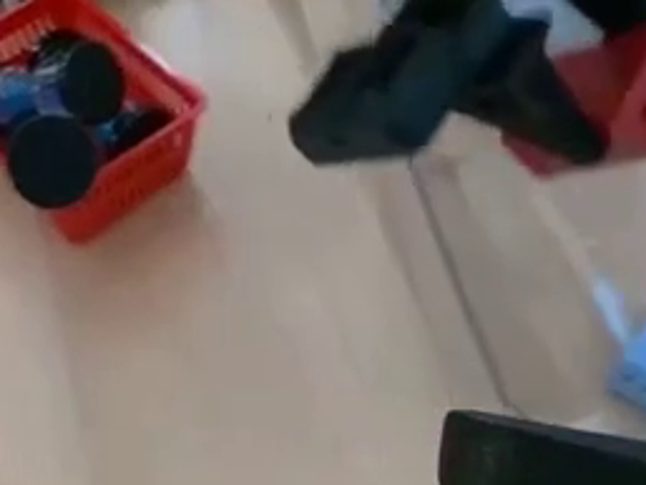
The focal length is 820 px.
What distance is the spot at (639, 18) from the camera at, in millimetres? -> About 319 mm.
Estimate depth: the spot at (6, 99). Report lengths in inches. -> I'd say 18.9 in.
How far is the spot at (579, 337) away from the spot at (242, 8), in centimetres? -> Straight line: 31.2 cm.
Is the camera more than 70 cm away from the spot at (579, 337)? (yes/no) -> no
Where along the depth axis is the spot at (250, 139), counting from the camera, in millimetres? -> That's 513 mm.
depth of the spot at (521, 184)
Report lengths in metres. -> About 0.496 m from the camera.
